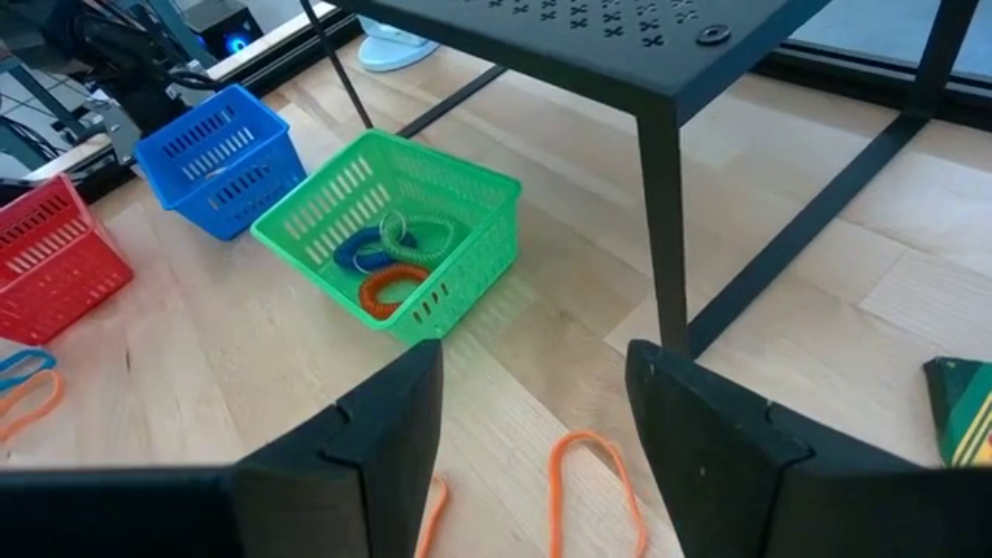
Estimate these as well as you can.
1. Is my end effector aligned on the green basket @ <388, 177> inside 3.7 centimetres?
No.
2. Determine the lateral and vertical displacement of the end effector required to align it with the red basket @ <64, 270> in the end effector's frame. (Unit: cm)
Left 34.8 centimetres and down 7.7 centimetres.
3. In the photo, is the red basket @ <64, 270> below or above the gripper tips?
Above.
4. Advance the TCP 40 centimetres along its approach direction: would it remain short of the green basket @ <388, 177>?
No.
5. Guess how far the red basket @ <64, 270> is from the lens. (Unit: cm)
Roughly 39.0 centimetres.
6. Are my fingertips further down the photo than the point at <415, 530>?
No.
